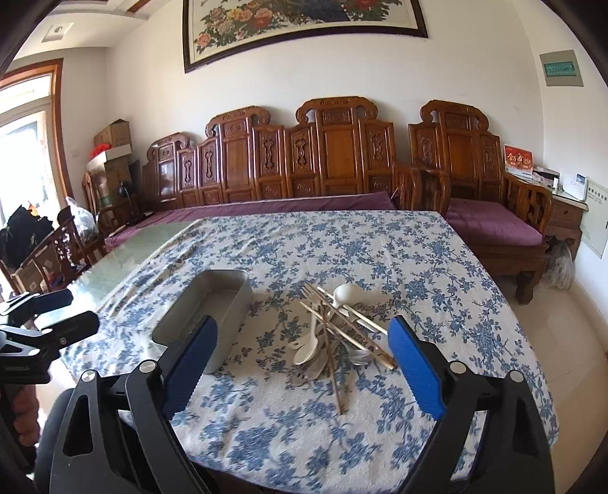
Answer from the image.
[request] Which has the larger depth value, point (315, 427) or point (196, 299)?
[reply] point (196, 299)
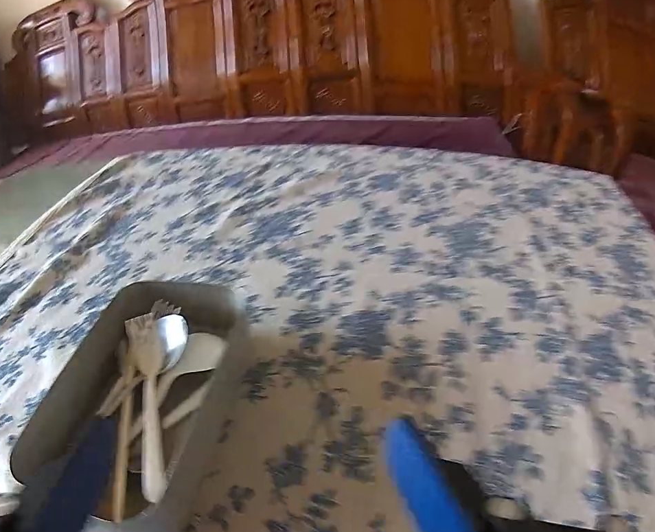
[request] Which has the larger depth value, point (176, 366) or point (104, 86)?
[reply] point (104, 86)
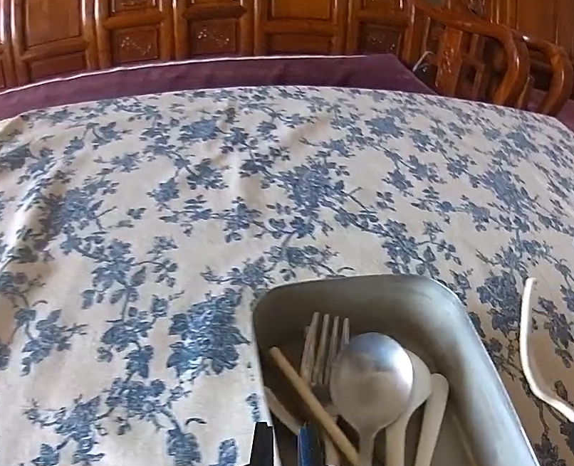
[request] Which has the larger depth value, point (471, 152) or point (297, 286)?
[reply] point (471, 152)
